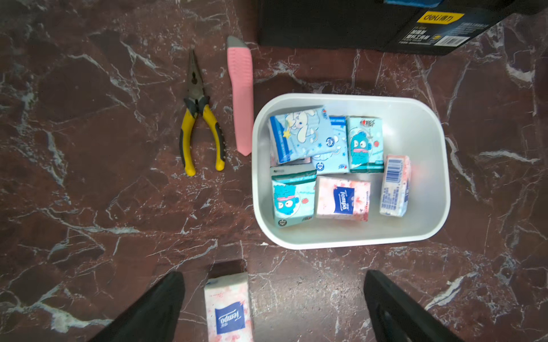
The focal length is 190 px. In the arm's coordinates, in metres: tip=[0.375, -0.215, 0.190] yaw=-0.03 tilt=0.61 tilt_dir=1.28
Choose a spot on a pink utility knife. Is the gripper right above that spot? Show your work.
Pink utility knife: at (241, 97)
Spot straight below the gripper: (251, 224)
Error right in the image: about -0.018 m
Error up in the image: about 0.165 m
Image right, in the arm's axes = (cos(yaw), sin(yaw)) = (cos(-0.03), sin(-0.03)) = (1.000, -0.030)
Image up, in the arm's axes = (-sin(yaw), cos(yaw)) = (0.030, 1.000)
Move = error right * image right + error up * image up = -0.018 * (1.000, -0.030) + 0.165 * (0.030, 1.000) = (-0.013, 0.166) m
New position = tip + move = (0.375, -0.215) + (-0.013, 0.166) = (0.362, -0.049) m
Distance to move = sqrt((-0.013)^2 + 0.166^2) = 0.167 m
Lined up (within 0.02 m)? 0.167 >= 0.02, so no
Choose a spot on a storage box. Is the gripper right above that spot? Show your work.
Storage box: at (427, 206)
Spot straight below the gripper: (251, 224)
Error right in the image: about 0.230 m
Error up in the image: about 0.024 m
Image right, in the arm's axes = (cos(yaw), sin(yaw)) = (cos(-0.03), sin(-0.03)) = (1.000, -0.030)
Image up, in the arm's axes = (-sin(yaw), cos(yaw)) = (0.030, 1.000)
Move = error right * image right + error up * image up = 0.230 * (1.000, -0.030) + 0.024 * (0.030, 1.000) = (0.231, 0.017) m
New position = tip + move = (0.375, -0.215) + (0.231, 0.017) = (0.606, -0.198) m
Distance to move = sqrt(0.231^2 + 0.017^2) = 0.232 m
Lined up (within 0.02 m)? 0.232 >= 0.02, so no
